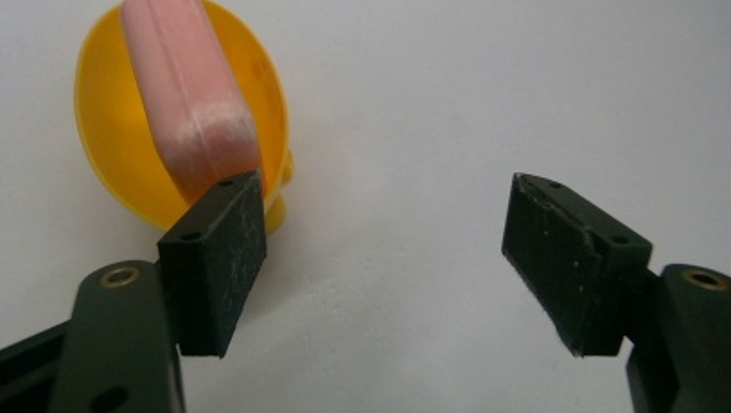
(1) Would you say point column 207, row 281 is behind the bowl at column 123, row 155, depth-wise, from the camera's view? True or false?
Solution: false
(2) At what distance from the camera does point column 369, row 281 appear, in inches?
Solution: 7 inches
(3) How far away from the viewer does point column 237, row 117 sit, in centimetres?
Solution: 11 centimetres
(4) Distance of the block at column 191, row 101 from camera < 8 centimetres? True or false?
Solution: false
